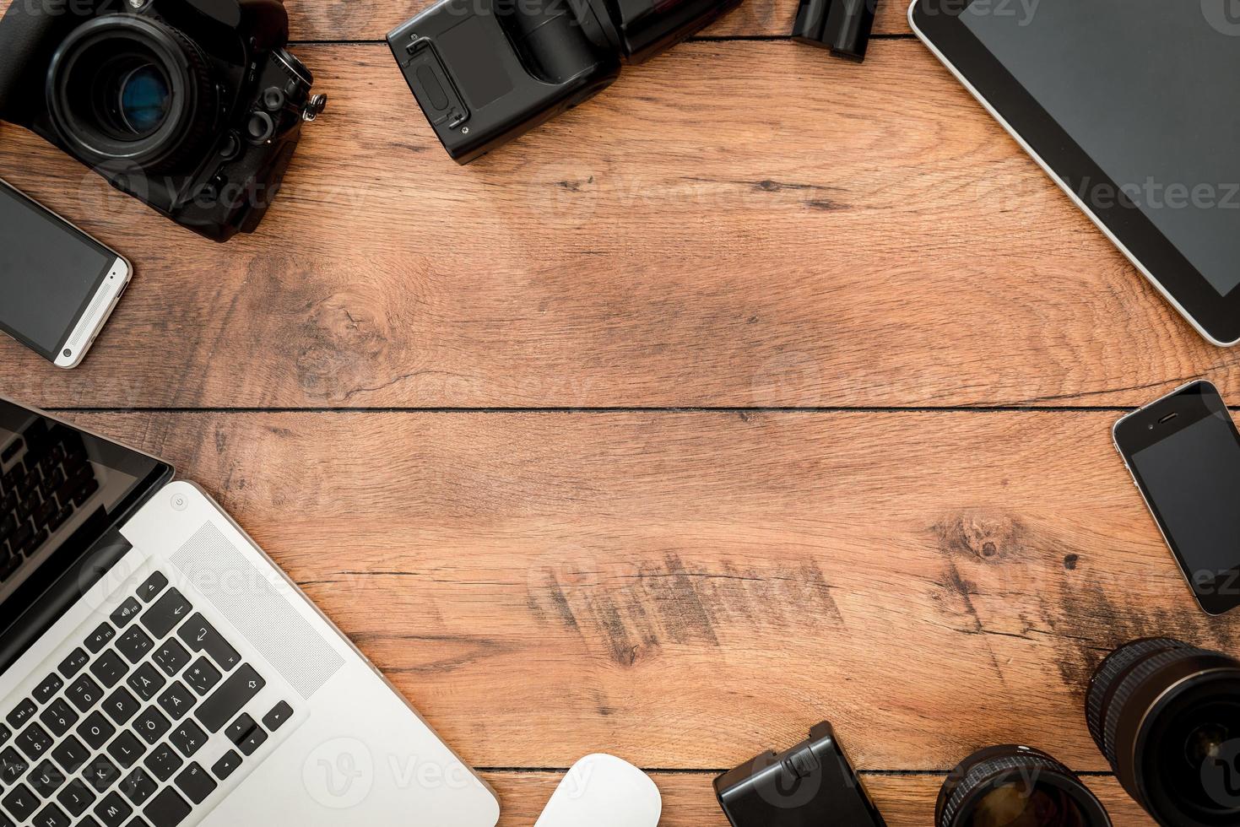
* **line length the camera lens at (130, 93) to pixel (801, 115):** 0.335 m
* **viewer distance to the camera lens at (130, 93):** 0.524 m
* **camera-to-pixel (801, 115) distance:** 0.553 m
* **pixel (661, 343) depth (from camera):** 0.562 m
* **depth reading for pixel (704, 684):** 0.562 m
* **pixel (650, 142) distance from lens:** 0.558 m
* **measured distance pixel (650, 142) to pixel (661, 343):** 0.105 m
